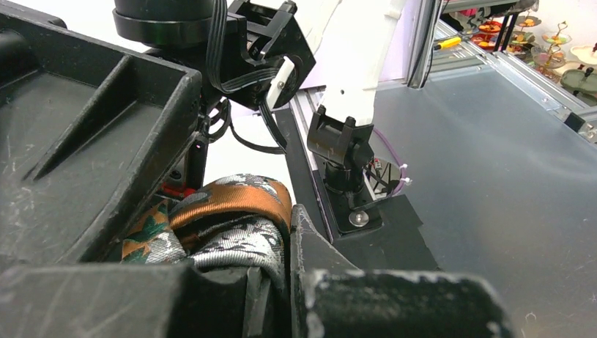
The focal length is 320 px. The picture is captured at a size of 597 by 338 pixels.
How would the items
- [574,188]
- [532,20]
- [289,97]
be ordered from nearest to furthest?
1. [289,97]
2. [574,188]
3. [532,20]

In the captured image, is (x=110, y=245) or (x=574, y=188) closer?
(x=110, y=245)

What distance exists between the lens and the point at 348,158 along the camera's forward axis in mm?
440

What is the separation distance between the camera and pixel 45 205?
0.242ft

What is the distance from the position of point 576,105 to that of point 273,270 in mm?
821

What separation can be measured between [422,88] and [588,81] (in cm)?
180.9

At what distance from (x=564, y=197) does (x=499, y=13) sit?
1.154 m

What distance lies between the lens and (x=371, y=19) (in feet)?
1.218

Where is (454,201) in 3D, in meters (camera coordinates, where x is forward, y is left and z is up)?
(0.507, -0.251, -0.052)

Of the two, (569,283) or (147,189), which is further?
(569,283)

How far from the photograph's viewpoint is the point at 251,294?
0.198ft

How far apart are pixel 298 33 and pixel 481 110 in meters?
0.568

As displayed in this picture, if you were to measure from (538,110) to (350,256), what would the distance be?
1.751 feet

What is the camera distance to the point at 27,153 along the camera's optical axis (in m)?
0.083

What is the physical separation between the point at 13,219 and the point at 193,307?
60 millimetres

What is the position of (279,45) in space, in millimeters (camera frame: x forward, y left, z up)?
(241, 14, 93)

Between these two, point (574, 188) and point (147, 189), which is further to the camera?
point (574, 188)

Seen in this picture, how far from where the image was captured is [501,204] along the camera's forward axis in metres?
0.499

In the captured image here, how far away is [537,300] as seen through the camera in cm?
39.2

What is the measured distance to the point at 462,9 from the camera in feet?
3.772

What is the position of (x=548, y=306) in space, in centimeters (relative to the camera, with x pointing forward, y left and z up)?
(38.6, -30.9, -17.0)

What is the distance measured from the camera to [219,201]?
0.090 metres

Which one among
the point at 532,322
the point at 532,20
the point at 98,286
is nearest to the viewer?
the point at 98,286
